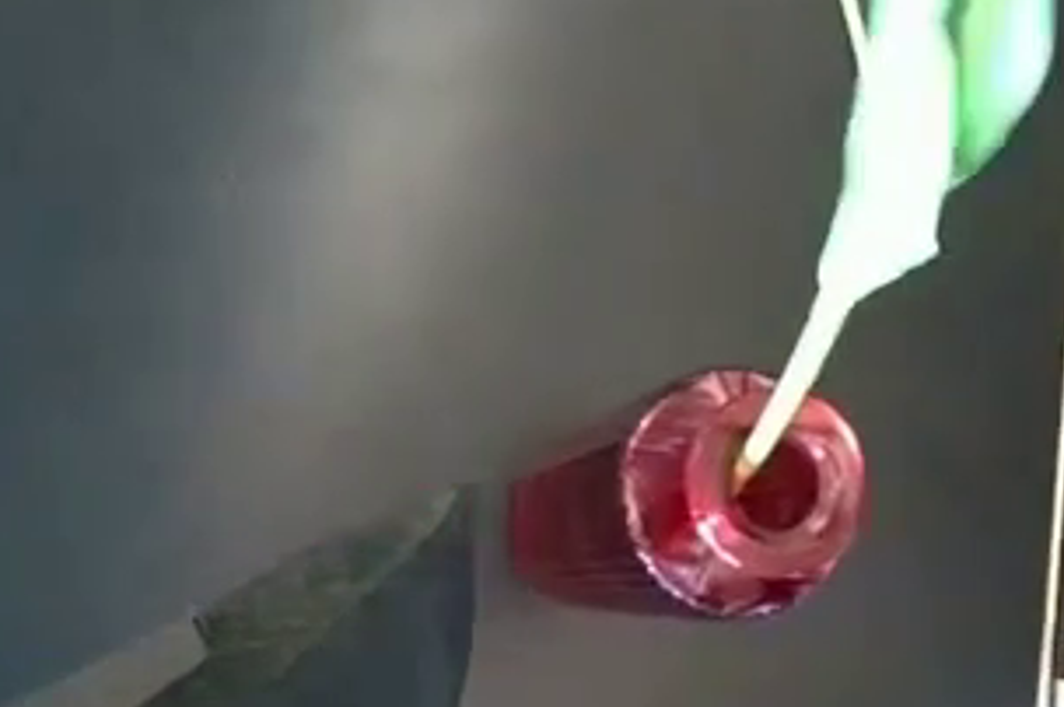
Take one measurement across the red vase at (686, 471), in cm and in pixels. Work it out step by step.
Physical span ≈ 4.5 cm
Endpoints: (686, 383), (686, 614)
Span in the image = 614 - 383 = 231 px
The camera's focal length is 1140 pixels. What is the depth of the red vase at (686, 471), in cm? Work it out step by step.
Depth = focal length * physical span / span in the image = 1140 * 4.5 / 231 = 22.2 cm
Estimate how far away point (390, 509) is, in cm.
31.4
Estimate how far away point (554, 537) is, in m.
0.281
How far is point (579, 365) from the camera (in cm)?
34.1
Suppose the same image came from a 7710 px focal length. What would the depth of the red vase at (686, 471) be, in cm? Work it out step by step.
Depth = focal length * physical span / span in the image = 7710 * 4.5 / 231 = 150.2 cm
